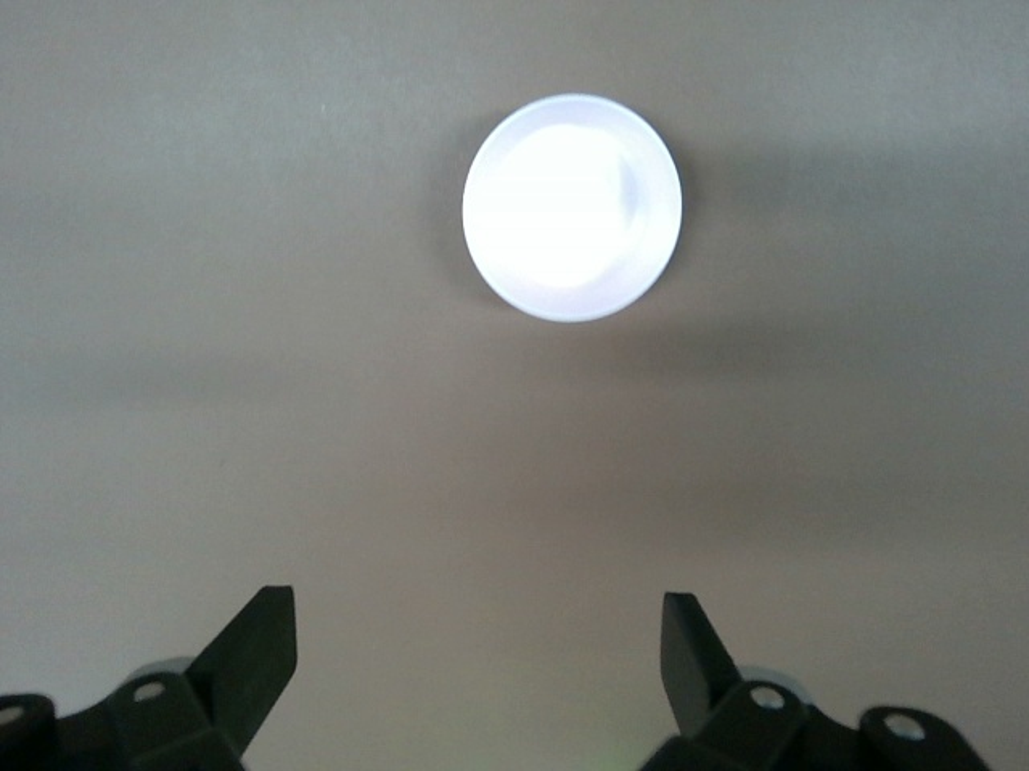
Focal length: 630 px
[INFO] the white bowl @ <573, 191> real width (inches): 4.8
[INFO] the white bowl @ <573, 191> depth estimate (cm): 37.0
